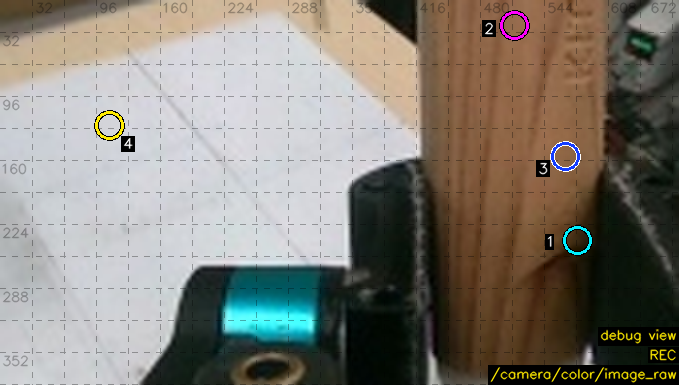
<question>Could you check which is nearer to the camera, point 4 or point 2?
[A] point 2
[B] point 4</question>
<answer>[A]</answer>
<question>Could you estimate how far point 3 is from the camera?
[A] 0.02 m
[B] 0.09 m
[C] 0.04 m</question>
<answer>[B]</answer>
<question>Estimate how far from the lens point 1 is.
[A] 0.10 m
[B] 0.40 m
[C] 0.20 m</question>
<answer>[A]</answer>
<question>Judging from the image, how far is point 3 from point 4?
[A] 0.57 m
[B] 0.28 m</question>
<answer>[A]</answer>
